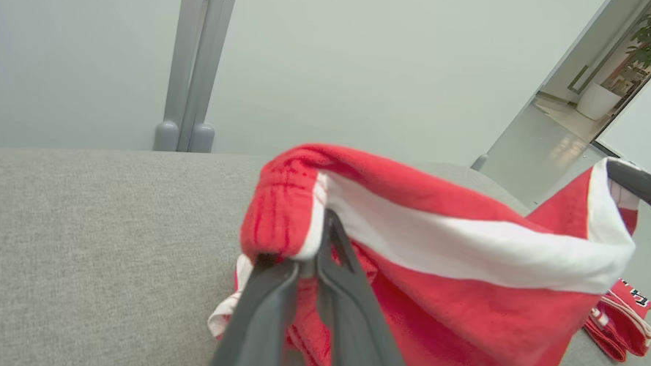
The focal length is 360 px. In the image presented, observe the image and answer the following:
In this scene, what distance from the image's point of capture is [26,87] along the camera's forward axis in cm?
49.3

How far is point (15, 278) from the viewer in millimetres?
194

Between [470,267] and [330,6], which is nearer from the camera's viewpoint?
[470,267]

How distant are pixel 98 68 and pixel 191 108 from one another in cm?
16.4

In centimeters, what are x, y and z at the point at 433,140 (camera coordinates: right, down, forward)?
(30.6, -12.2, 105.8)

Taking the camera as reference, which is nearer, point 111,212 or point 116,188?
point 111,212

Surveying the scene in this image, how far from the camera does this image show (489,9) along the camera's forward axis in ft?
2.73

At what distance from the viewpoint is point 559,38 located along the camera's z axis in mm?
1016

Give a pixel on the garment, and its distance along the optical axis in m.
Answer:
[457, 315], 0.132 m

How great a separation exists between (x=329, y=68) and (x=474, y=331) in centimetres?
66.5

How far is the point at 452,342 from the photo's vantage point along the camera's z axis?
0.15m

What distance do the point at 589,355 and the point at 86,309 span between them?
1.553 ft

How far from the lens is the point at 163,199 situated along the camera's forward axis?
0.30m

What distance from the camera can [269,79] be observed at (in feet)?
2.25

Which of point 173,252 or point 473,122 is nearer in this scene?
point 173,252

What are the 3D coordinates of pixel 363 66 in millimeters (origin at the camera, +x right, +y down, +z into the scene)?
(79, -245, 772)

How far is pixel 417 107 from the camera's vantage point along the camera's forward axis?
0.94 metres

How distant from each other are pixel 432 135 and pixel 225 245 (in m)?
0.86
